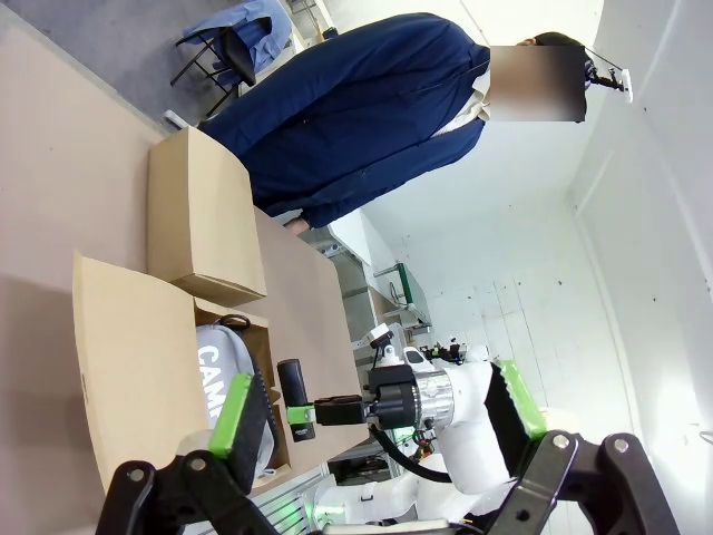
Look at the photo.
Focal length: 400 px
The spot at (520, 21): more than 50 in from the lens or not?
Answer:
yes
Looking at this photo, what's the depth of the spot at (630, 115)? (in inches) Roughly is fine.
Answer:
89 in
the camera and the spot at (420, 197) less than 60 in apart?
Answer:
no
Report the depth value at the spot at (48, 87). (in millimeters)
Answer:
371 mm
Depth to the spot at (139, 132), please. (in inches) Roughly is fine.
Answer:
22 in
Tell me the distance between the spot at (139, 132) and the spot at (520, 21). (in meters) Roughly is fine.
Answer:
2.64 m
